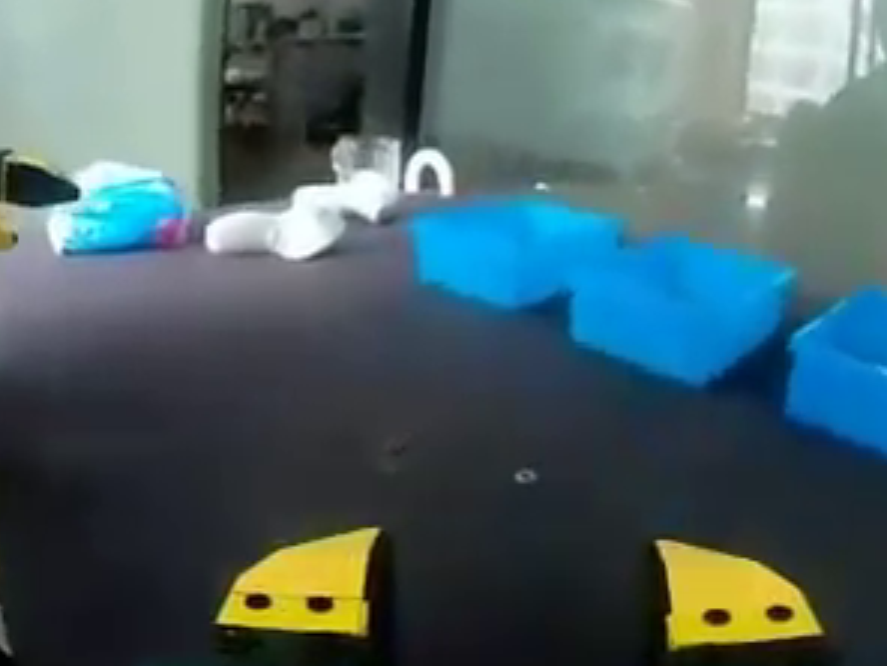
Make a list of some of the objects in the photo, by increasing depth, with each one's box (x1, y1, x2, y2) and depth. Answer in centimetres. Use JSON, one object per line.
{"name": "blue plastic bin", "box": [569, 237, 794, 387], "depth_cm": 38.1}
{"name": "blue plastic bin", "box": [411, 198, 620, 309], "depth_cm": 47.5}
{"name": "blue plastic package", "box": [48, 162, 186, 255], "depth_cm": 50.9}

